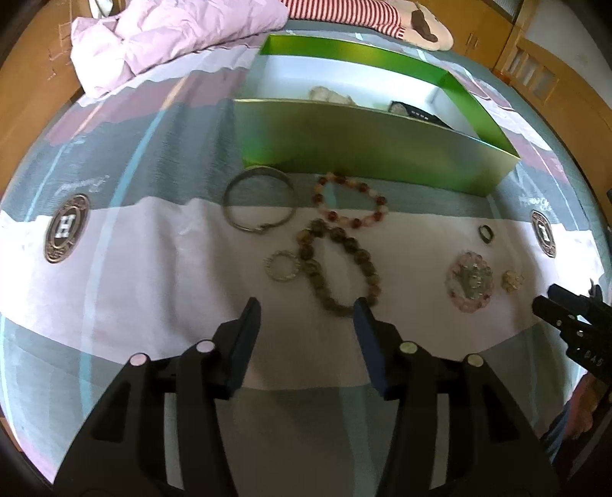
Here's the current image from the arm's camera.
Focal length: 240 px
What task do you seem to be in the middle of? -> Sorting jewelry into a box
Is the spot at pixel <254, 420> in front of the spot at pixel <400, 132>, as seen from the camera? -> Yes.
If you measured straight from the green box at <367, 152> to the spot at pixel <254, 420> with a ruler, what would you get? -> Roughly 210 mm in a straight line.
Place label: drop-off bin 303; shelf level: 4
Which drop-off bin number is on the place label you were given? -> The label gives drop-off bin 303.
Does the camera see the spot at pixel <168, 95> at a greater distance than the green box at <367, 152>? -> Yes.
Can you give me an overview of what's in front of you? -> Several bracelets and small rings are spread out on a striped or checked cloth, with an open box holding a few items behind them. Black gripper fingers reach in from the bottom, and another black gripper is visible at the right. A bunched-up pink cloth and a red-and-white striped item lie towards the back.
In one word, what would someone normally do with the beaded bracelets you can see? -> Wear
